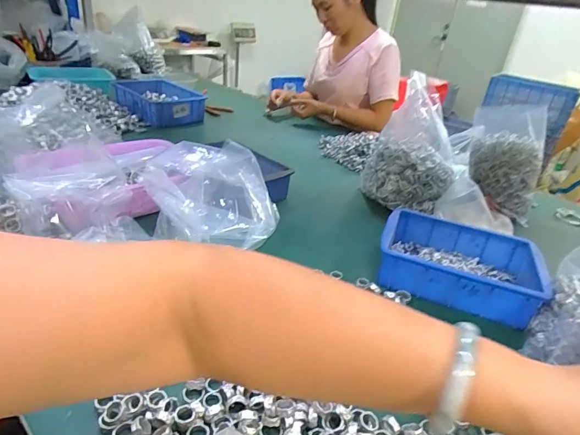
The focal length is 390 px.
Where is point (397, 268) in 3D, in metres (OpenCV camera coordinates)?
(0.165, 0.078, 0.599)

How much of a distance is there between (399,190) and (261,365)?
0.674 m

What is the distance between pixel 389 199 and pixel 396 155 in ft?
0.320

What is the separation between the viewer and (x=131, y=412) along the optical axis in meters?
0.384

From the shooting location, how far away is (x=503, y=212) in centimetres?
89.0

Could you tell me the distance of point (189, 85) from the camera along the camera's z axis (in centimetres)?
152.9

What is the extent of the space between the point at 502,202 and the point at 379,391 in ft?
2.688

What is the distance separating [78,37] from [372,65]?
1.132 m

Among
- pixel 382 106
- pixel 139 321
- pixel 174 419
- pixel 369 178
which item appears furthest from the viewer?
pixel 382 106

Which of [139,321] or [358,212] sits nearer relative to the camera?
[139,321]

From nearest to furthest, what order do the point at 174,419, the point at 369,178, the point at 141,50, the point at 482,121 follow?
1. the point at 174,419
2. the point at 369,178
3. the point at 482,121
4. the point at 141,50

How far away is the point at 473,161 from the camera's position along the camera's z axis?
0.924m

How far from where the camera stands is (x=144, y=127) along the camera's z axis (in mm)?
1176

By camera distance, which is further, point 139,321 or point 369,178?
point 369,178

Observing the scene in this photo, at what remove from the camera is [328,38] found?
1.451 m

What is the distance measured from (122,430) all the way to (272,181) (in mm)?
530

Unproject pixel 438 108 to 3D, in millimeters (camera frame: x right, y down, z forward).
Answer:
(342, -252, 903)

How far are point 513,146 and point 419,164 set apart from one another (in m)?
0.238

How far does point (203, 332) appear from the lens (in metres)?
0.219

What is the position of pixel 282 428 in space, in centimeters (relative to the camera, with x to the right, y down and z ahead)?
(-0.7, 20.7, 38.6)

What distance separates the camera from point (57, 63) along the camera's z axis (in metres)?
1.350

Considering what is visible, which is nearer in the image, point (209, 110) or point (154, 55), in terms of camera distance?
point (209, 110)

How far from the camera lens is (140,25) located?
5.383ft
